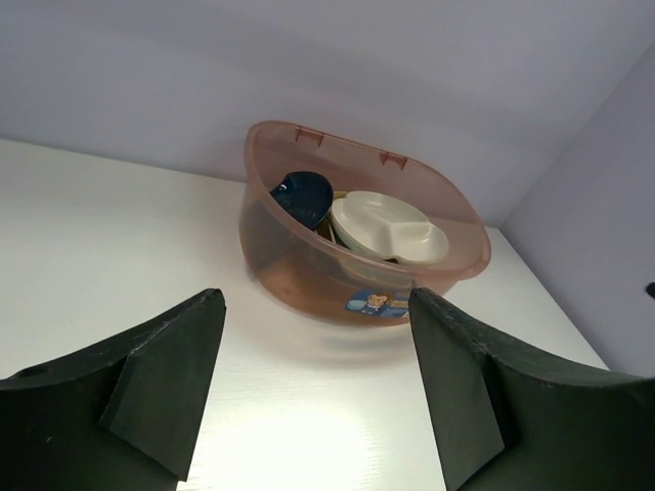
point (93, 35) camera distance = 551 mm.
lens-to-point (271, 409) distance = 455 mm.
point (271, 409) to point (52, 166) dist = 493 mm.
